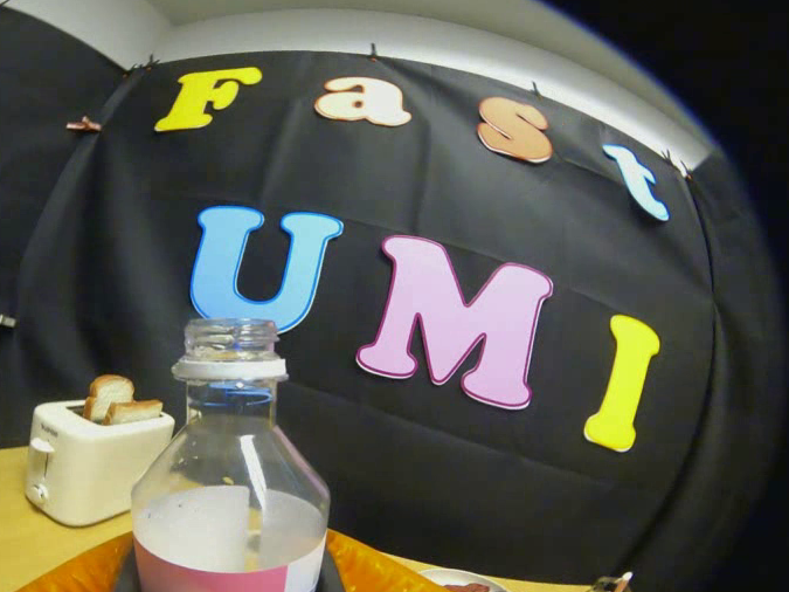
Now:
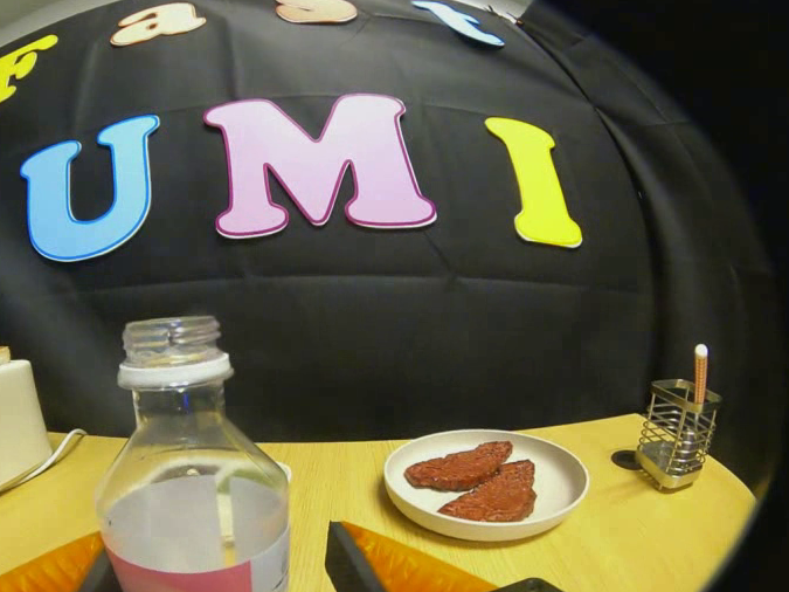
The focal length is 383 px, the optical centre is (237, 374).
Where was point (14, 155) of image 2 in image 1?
[197, 197]
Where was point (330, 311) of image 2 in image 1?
[413, 453]
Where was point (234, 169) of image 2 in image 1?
[390, 307]
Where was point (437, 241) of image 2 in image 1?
[518, 424]
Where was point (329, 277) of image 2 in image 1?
[425, 427]
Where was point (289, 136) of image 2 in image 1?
[447, 291]
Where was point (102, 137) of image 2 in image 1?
[286, 221]
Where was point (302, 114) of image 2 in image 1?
[465, 271]
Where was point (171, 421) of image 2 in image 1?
moved
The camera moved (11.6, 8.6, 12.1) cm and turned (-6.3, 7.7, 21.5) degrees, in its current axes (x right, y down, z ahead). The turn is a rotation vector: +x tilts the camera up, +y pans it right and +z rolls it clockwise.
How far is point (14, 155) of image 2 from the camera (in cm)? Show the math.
Match in image 1: (197, 197)
Lens distortion: too large to triangulate
Estimated depth ≈ 60.5 cm
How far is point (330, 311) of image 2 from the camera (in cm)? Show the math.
Match in image 1: (413, 453)
Lens distortion: too large to triangulate
Estimated depth ≈ 54.0 cm
